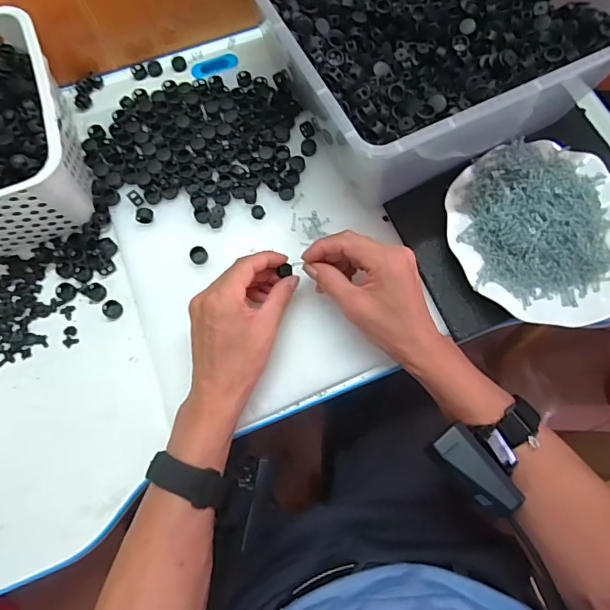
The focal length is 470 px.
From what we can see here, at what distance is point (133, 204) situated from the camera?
47.9 centimetres

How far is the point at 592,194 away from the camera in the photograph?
0.44 meters

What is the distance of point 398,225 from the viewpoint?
468 millimetres

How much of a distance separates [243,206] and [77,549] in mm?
335

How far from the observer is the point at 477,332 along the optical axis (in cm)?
43.6

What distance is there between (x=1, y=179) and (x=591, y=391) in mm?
1220

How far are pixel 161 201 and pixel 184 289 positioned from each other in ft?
0.33

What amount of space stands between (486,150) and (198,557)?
0.43m

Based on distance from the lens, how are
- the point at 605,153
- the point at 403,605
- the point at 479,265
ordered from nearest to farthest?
the point at 403,605 < the point at 479,265 < the point at 605,153

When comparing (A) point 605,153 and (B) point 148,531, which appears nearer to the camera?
(B) point 148,531

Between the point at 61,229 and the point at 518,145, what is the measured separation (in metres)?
0.47

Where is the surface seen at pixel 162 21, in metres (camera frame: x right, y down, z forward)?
(-0.164, -0.330, 0.515)

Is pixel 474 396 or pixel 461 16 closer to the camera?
pixel 474 396

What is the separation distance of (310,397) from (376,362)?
69 millimetres

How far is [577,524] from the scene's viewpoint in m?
0.35

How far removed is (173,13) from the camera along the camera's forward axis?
0.51 metres

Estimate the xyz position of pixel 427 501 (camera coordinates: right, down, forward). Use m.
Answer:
(0.131, 0.206, 0.512)

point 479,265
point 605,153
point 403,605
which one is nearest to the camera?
point 403,605

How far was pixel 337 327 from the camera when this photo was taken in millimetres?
451

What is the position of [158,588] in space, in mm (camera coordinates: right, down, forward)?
(-98, 190, 337)

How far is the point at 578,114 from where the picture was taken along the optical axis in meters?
0.48

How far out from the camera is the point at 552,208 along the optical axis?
0.43 meters

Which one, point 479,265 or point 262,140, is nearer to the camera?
point 479,265
